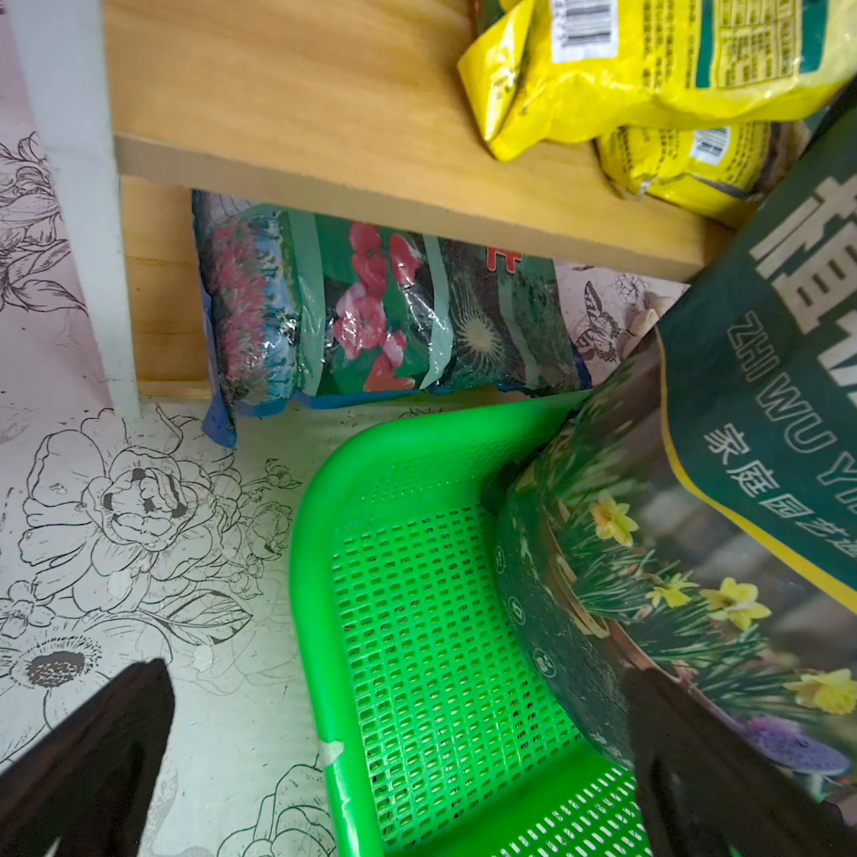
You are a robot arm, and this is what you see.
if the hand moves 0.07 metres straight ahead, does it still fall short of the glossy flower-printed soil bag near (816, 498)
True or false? False.
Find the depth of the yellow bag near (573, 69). 0.128 metres.
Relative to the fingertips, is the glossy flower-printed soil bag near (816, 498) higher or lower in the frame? Higher.
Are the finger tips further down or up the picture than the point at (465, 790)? Up.
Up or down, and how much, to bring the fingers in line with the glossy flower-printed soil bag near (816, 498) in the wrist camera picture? Up 0.003 metres.
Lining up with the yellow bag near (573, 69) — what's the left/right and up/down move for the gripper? Right 0.047 metres / up 0.108 metres.
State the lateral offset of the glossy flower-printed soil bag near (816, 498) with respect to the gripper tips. Right 0.127 metres.
